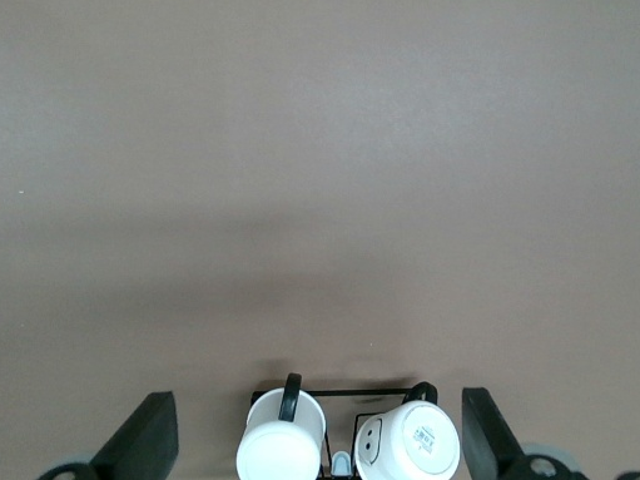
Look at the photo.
**How far is the cup located at (278, 460) from my fingertips?
[1] 0.180m
[2] 0.376m**
2

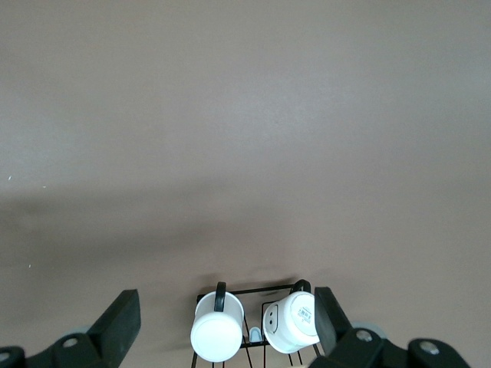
**How far is the cup located at (219, 314) from my fingertips?
[1] 0.362m
[2] 0.202m**
1

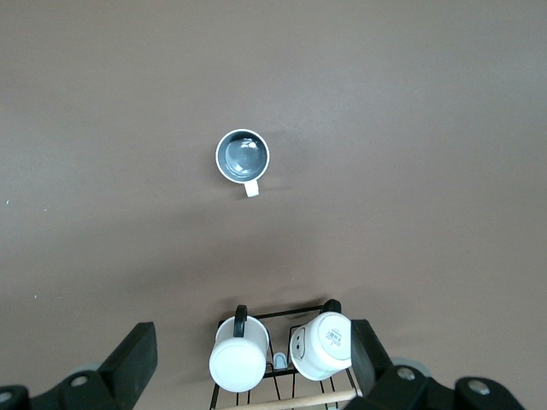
**How far is the cup located at (238, 356) from my fingertips?
[1] 0.210m
[2] 0.369m**
2

